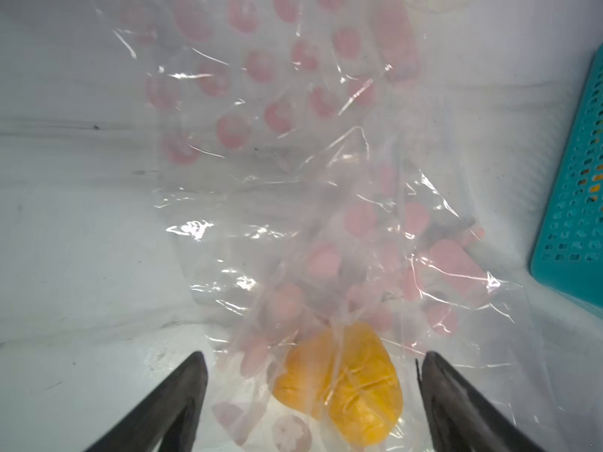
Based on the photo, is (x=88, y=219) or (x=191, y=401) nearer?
(x=191, y=401)

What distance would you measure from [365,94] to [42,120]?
0.246 meters

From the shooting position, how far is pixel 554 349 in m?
0.254

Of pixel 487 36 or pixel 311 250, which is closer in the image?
pixel 311 250

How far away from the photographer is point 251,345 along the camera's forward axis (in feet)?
0.677

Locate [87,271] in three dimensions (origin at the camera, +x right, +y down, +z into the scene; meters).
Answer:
(-0.150, 0.030, 0.191)

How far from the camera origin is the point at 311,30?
0.727ft

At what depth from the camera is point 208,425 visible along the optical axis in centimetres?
20.0

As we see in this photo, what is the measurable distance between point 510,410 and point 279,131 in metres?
0.339

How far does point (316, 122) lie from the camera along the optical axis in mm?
219

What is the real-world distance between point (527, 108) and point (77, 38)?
41.3 centimetres

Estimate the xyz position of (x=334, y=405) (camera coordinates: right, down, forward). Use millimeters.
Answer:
(22, 110, 165)

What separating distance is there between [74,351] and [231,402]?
11.4cm

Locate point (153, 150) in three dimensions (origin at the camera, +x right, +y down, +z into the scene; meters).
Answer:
(-0.111, -0.054, 0.200)

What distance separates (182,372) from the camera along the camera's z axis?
85 mm

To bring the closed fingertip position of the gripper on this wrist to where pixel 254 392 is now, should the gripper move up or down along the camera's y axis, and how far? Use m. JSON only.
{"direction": "down", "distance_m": 0.074}

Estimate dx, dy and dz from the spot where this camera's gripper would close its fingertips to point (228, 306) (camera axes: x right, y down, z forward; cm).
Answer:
(-6.4, 0.9, 10.9)

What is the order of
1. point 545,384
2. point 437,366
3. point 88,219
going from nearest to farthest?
point 437,366, point 88,219, point 545,384

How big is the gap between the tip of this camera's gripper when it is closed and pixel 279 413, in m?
0.148

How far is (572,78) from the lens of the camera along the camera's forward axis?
0.269 metres

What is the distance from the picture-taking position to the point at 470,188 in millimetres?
242

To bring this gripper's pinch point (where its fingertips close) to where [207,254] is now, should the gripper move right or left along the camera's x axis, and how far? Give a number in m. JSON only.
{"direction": "left", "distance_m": 0.080}

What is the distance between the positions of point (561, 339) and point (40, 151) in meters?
0.496

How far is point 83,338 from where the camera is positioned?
0.190 m

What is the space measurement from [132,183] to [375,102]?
210 millimetres

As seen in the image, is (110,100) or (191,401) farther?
(110,100)

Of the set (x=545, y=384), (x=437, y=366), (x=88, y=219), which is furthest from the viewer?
(x=545, y=384)
